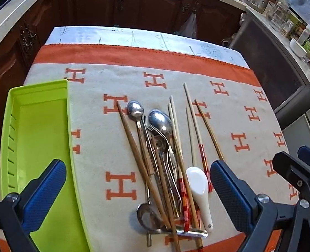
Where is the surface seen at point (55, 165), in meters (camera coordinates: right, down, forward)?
(-0.064, 0.027, 0.096)

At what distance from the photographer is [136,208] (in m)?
0.243

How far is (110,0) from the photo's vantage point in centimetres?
68.7

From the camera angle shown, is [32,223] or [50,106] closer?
[32,223]

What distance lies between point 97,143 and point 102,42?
0.291 metres

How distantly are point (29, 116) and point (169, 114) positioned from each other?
0.276 metres

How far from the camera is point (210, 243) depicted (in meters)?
0.237

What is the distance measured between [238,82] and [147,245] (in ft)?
1.571

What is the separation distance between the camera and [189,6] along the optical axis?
2.598 feet

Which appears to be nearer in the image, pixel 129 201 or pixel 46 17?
pixel 129 201

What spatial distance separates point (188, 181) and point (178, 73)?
0.857 feet

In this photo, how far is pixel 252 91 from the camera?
18.40 inches

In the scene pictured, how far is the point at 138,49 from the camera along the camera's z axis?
0.414m

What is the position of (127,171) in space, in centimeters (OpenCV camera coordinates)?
(-4.3, 7.4, 26.7)

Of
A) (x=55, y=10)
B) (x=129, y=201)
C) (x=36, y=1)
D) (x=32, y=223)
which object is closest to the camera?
(x=32, y=223)

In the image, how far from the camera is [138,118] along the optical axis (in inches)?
12.24

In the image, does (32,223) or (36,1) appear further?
(36,1)

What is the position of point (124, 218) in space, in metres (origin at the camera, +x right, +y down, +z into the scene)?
(-0.042, 0.142, 0.230)

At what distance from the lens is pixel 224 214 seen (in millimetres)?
270

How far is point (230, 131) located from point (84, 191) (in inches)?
12.62

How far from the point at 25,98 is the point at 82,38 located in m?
0.246

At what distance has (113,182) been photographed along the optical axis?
0.830ft

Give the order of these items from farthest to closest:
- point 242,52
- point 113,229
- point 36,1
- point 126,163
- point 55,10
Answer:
point 242,52 > point 55,10 > point 36,1 > point 126,163 > point 113,229
